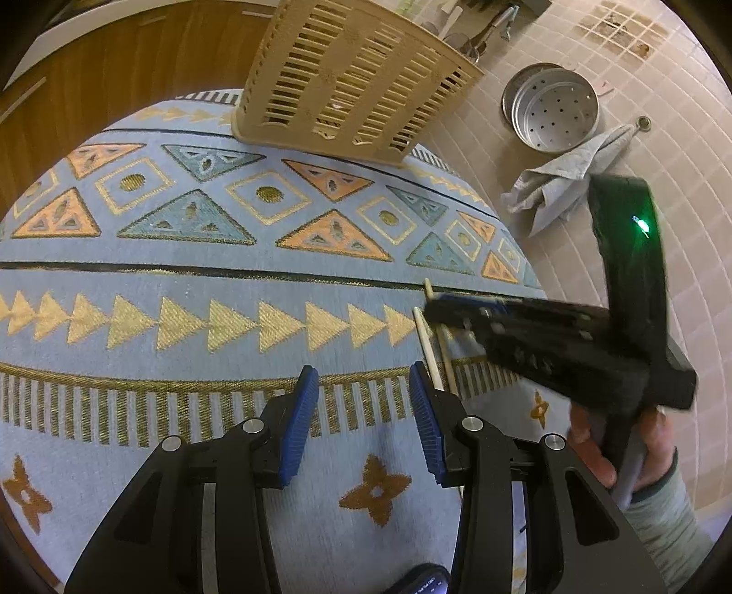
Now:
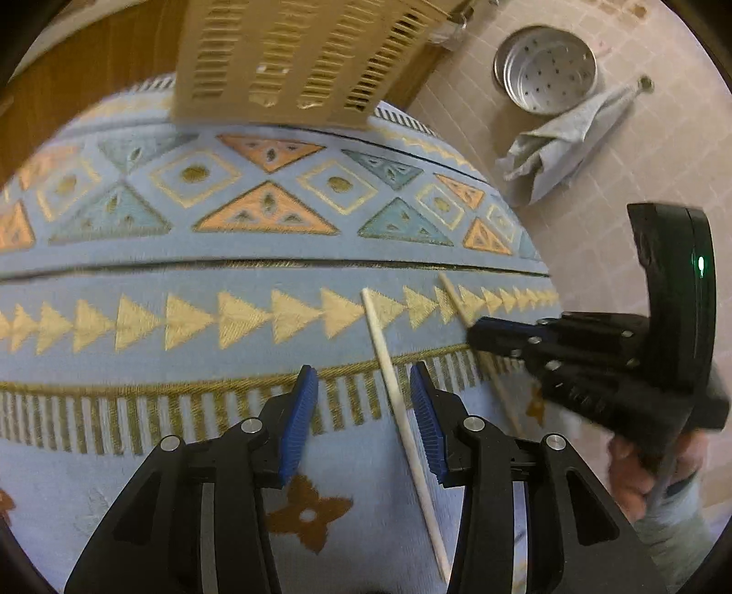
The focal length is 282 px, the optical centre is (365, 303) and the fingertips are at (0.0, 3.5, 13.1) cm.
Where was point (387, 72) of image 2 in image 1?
[428, 119]
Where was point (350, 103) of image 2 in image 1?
[394, 143]
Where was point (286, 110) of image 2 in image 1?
[342, 144]
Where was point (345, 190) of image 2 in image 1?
[393, 223]
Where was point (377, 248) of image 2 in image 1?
[420, 275]
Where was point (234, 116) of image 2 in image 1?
[296, 143]
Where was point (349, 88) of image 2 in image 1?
[396, 131]
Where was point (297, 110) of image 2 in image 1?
[350, 146]
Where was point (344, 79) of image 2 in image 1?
[394, 123]
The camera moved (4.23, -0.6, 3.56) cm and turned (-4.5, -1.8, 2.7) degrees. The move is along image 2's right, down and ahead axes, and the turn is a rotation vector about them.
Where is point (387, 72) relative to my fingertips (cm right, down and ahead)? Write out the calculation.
In image 1: (428, 119)
Lens distortion: too large to triangulate
Depth ~ 18.1 cm
Right of the camera ~ 1.9 cm
Down from the camera ~ -19.8 cm
From the fingertips = (right, down, depth) - fingertips = (1.9, -19.8, 18.1) - (0.0, 3.5, 13.1) = (1.9, -23.3, 5.0) cm
Between the fingers? no
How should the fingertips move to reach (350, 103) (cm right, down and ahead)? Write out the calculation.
In image 1: (394, 143)
Lens distortion: too large to triangulate
Depth ~ 20.3 cm
Right of the camera ~ -1.3 cm
Down from the camera ~ -17.7 cm
From the fingertips = (right, down, depth) - fingertips = (-1.3, -17.7, 20.3) - (0.0, 3.5, 13.1) = (-1.3, -21.2, 7.2) cm
Between the fingers? no
